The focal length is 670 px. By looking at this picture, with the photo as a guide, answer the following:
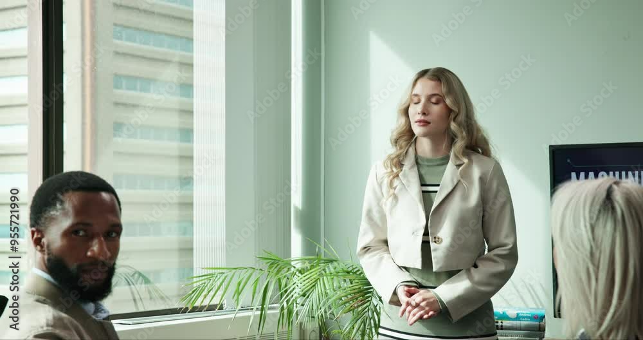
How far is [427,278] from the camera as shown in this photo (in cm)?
258

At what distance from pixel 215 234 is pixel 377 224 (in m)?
1.65

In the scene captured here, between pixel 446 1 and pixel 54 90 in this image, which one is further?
pixel 446 1

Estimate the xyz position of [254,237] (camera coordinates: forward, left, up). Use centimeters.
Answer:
(433, 43, -43)

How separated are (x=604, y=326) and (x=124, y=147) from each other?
9.75ft

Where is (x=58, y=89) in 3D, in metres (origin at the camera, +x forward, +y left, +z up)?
(3.43, 1.34, 0.41)

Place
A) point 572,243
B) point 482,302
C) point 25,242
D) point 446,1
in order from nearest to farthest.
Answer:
point 572,243, point 482,302, point 25,242, point 446,1

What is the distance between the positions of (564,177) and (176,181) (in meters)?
2.17

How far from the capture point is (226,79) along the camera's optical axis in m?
4.23

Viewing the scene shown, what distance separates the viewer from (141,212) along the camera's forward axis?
147 inches

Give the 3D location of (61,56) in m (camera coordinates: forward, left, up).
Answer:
(3.44, 1.33, 0.58)

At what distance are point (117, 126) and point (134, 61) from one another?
1.27 ft

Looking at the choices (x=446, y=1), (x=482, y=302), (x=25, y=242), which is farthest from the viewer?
(x=446, y=1)

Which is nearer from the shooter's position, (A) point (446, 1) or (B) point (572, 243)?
(B) point (572, 243)

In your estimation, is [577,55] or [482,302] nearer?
[482,302]

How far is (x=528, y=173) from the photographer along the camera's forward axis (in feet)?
12.5

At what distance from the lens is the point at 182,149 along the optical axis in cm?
402

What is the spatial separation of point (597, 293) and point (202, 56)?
3.27 m

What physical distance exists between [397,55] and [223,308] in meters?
1.96

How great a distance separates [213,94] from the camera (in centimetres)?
417

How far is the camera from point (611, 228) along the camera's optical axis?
4.13 feet

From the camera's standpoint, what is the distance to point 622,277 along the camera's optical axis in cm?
123

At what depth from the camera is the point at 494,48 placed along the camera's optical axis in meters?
3.97
